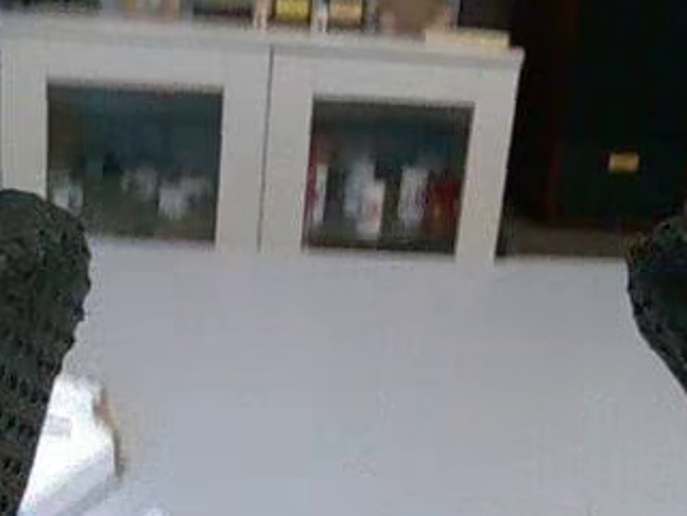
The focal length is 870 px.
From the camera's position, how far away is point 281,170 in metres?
1.21

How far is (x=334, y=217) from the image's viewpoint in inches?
51.33

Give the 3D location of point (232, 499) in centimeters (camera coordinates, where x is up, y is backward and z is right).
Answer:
(-12.0, -45.0, -5.7)

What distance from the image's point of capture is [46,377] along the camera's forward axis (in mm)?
93

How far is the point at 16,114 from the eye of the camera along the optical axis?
3.663 ft

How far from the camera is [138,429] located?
1.664 ft

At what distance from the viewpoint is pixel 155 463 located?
476 mm

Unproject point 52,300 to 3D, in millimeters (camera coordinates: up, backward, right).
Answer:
(-5, -94, -32)

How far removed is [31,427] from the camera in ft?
0.29

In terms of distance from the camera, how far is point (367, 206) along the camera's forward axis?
1299 millimetres

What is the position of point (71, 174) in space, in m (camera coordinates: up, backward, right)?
(0.118, -1.201, -0.384)

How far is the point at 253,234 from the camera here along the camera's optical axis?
123.1 centimetres
